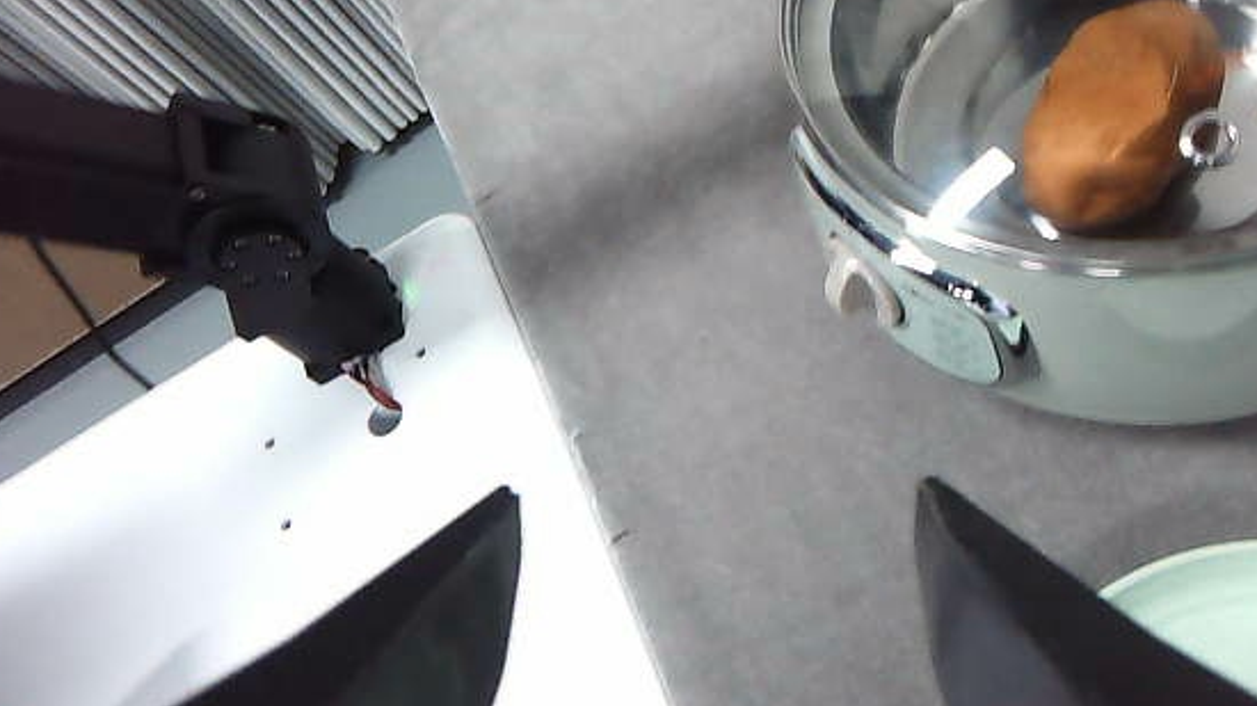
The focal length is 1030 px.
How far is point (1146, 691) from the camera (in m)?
0.079
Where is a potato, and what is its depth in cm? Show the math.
Location: (1139, 67)
Endpoints: (1059, 224), (1178, 3)
Size in the image = √((1178 - 1059)² + (224 - 3)²) = 251 px
Physical size ≈ 8.9 cm
Depth = focal length · physical size / size in the image = 1030 · 8.9 / 251 = 36.5 cm
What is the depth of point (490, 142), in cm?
60.2
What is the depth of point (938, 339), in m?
0.363
